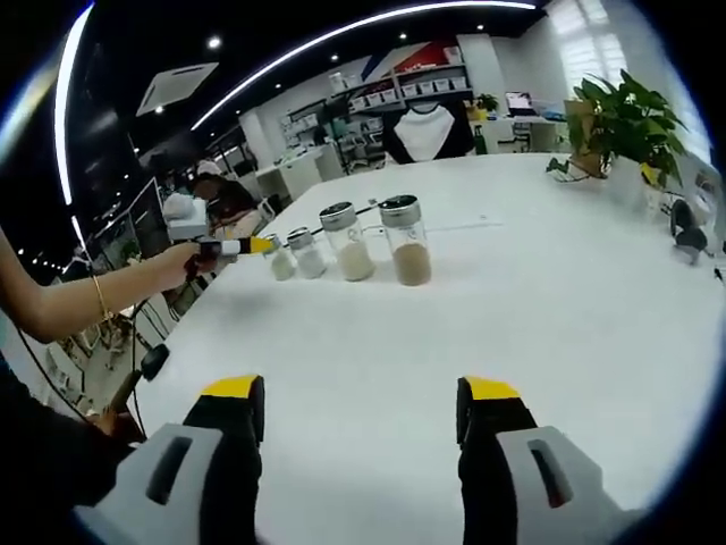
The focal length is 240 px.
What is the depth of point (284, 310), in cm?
39.6
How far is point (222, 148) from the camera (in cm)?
466.3
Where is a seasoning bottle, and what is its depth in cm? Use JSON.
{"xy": [342, 226], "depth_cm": 34.3}
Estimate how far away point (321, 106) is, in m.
3.070
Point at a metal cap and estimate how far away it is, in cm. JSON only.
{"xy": [402, 209], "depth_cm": 28.8}
